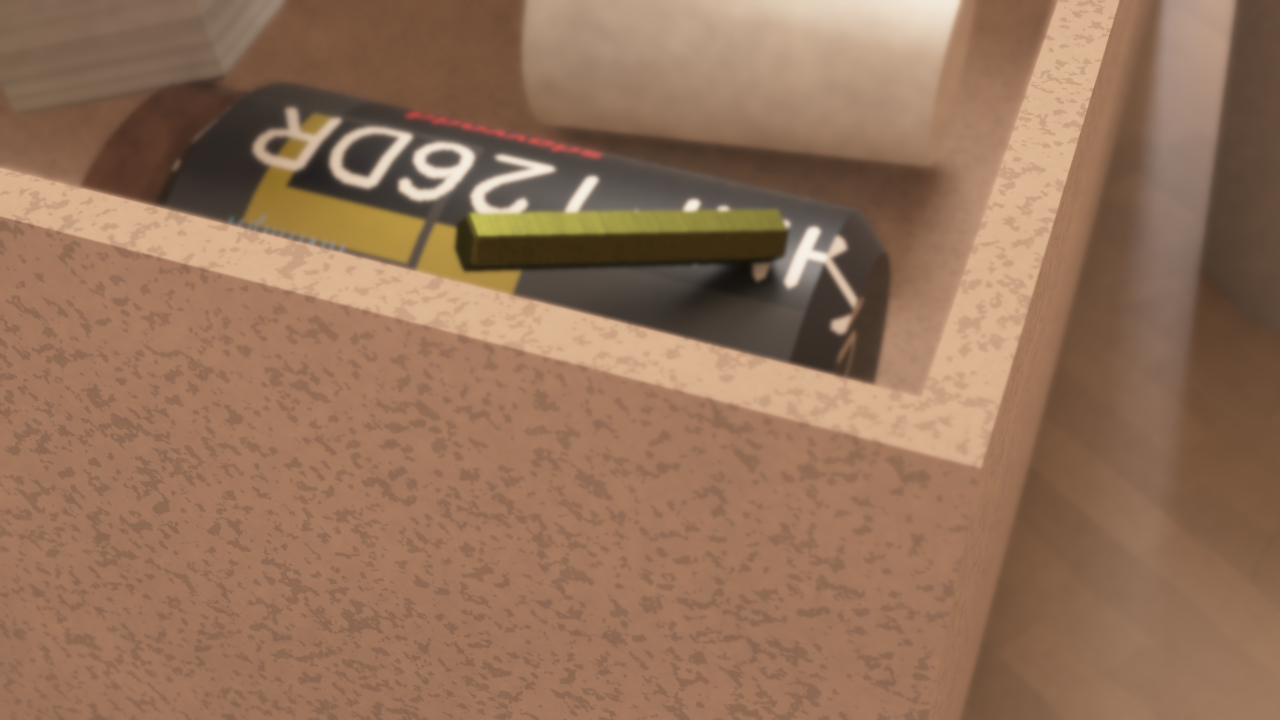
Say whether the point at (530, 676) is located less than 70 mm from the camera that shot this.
No.

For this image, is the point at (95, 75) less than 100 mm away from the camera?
No.

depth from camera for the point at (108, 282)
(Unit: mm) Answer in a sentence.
It's about 149 mm away.

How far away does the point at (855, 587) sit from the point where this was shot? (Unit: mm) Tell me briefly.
Maybe 142 mm.

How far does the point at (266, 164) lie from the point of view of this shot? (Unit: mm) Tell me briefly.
298 mm from the camera.

